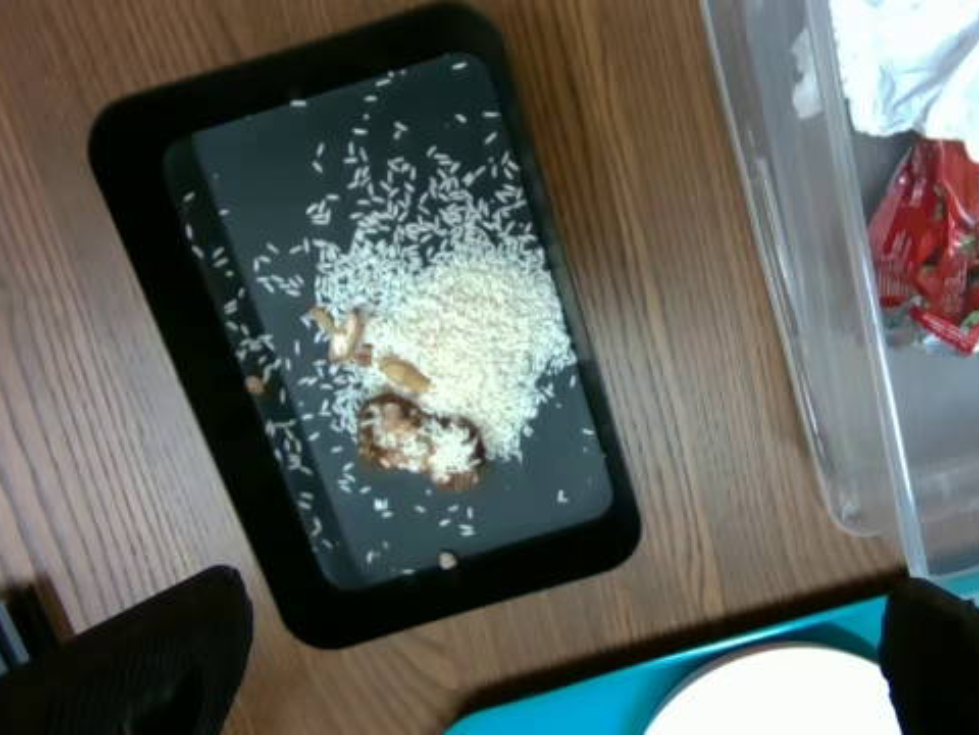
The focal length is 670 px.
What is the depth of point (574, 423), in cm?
35.3
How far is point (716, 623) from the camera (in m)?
0.386
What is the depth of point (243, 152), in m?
0.316
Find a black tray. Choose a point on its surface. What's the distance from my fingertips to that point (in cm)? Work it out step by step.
Where the fingertips would meet: pixel (564, 605), depth ≈ 9.5 cm
Black tray: pixel (174, 162), depth ≈ 31.5 cm
Ahead = object depth − fingertip depth = 31.5 − 9.5 = 22.0 cm
Right of the fingertips ≈ -18.9 cm
Down from the fingertips ≈ -13.3 cm
Total distance = √(ahead² + right² + down²) = √(22.0² + (-18.9)² + (-13.3)²) = 31.9 cm
